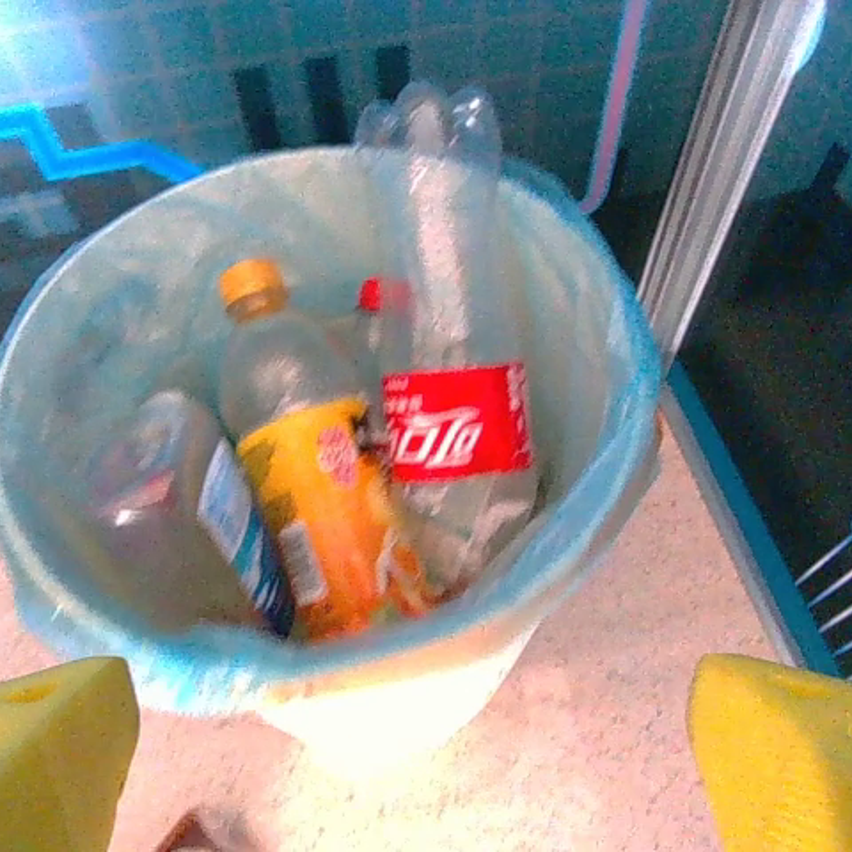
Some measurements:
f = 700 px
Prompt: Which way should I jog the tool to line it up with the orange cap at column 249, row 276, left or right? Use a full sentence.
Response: With respect to the fingers, the orange cap at column 249, row 276 is located on the left.

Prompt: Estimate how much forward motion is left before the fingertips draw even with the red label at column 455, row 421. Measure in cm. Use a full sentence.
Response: The red label at column 455, row 421 lies ahead of the gripper tips, along the gripper axis, by 18.7 cm.

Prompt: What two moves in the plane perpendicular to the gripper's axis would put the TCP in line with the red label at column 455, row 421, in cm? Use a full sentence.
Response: The sideways and vertical offset from the gripper's axis to the red label at column 455, row 421 is 2.0 cm to the right and 4.8 cm down.

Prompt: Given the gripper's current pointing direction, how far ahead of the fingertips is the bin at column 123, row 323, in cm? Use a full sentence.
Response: In the pointing direction, the distance still to close between the jaws and the bin at column 123, row 323 is 25.0 cm.

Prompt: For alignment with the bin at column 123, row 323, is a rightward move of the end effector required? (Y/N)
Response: N

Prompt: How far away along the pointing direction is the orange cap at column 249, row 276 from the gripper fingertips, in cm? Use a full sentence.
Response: The gripper's remaining advance to be level with the orange cap at column 249, row 276 is 25.3 cm.

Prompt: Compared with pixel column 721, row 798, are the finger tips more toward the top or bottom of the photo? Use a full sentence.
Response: The finger tips are nearer the top of the photo than pixel column 721, row 798.

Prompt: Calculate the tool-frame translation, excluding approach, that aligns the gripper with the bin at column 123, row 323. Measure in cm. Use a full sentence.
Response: The sideways and vertical offset from the gripper's axis to the bin at column 123, row 323 is 13.5 cm to the left and 2.7 cm down.

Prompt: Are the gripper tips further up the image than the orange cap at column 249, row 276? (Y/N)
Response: N.

